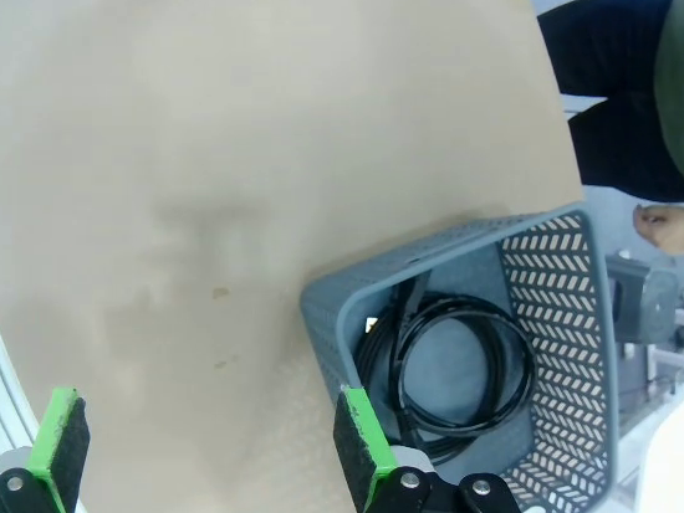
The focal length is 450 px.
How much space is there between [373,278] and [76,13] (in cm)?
32.8

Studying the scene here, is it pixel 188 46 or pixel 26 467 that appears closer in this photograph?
pixel 26 467

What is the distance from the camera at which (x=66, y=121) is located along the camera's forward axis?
299 mm

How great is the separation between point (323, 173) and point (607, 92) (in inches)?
23.85

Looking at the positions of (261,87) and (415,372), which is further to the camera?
(415,372)

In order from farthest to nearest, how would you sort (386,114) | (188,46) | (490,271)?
(490,271), (386,114), (188,46)

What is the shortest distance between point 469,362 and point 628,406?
1.790 m

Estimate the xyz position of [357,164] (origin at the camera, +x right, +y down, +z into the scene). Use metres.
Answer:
(0.013, -0.078, 0.377)

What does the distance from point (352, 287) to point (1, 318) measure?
284 millimetres

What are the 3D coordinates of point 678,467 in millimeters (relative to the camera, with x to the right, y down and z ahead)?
(633, 392, 607)

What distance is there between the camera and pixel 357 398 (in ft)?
0.404

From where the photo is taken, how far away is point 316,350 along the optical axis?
0.365 metres

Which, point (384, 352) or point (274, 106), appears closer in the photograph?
point (274, 106)

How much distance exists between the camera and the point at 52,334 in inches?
11.98

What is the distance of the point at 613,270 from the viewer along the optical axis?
4.184 feet

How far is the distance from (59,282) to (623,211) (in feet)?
6.172

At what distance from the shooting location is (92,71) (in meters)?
0.303

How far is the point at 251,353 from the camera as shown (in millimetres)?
357

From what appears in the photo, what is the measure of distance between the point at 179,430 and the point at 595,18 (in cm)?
82.6

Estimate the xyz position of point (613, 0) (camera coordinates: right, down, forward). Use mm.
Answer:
(445, -430, 562)

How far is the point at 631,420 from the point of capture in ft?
5.496

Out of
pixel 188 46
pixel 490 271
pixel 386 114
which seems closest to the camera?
pixel 188 46

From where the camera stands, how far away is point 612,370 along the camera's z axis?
33.7 cm
